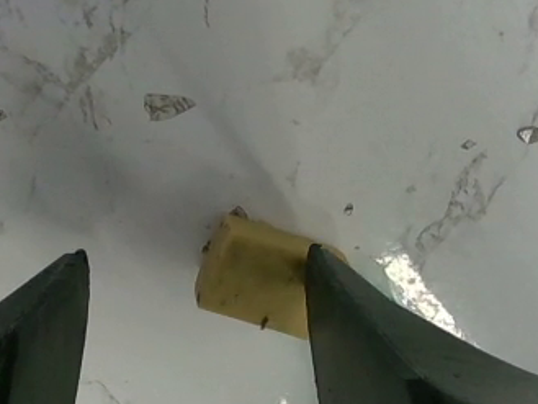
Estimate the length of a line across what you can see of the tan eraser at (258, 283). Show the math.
Real span ≈ 2.4 cm
Edges: (247, 321), (276, 228)
Span in pixels = √((276 - 247)² + (321 - 228)²) = 97 px
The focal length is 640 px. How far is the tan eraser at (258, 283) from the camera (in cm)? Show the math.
Depth = focal length × real span / span in pixels = 640 × 2.4 / 97 = 15.8 cm
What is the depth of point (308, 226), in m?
0.160
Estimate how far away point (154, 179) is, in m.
0.153
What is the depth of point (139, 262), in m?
0.167
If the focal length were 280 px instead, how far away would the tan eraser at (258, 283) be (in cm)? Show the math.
Depth = focal length × real span / span in pixels = 280 × 2.4 / 97 = 6.9 cm
